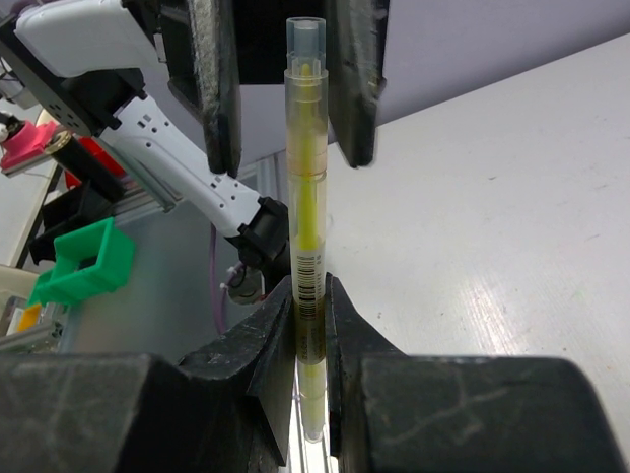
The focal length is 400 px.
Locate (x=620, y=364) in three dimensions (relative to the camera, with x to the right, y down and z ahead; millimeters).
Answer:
(331, 139, 418)

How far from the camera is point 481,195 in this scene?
23.81 inches

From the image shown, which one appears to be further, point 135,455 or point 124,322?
point 124,322

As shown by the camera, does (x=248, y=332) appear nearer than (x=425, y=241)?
Yes

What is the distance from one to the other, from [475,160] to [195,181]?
0.44m

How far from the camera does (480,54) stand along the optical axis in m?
0.72

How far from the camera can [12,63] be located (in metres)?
0.38

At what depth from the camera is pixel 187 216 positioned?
82.9 cm

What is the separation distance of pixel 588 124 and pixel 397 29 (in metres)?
0.34

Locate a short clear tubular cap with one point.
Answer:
(305, 40)

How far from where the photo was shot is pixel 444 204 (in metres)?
0.62

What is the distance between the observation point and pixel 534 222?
54.7 centimetres

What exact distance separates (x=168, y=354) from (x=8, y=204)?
7.897ft

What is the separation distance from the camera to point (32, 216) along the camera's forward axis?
254.9 cm

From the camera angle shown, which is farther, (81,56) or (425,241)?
(425,241)

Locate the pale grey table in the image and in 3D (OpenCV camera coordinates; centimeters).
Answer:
(500, 197), at (28.0, -5.9, 59.0)

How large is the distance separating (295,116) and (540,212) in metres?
0.57

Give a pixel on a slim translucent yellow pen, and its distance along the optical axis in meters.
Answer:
(305, 177), 0.091 meters

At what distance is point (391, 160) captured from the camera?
2.352 ft

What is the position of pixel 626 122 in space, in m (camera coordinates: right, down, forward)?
(0.472, -0.173, 0.584)
